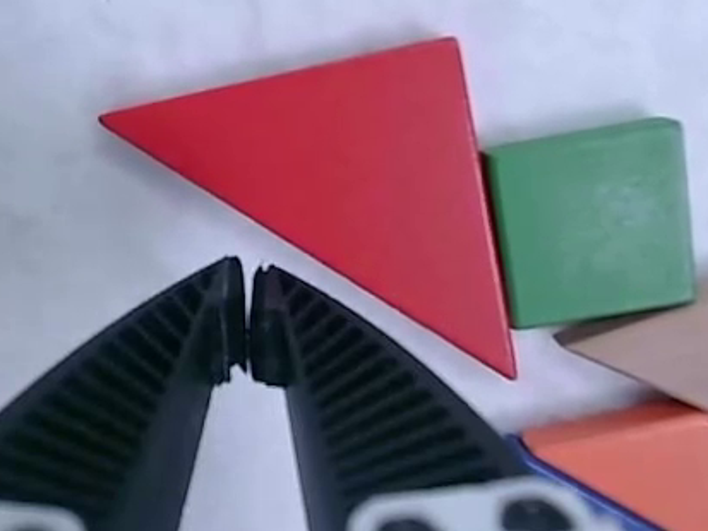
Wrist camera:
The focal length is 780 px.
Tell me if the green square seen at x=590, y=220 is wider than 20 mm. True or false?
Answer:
true
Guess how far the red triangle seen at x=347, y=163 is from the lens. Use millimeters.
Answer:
The depth is 155 mm.
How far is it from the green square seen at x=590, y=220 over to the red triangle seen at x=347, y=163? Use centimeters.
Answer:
Just about 4.9 cm.
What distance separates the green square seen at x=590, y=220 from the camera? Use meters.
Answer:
Approximately 0.154 m.
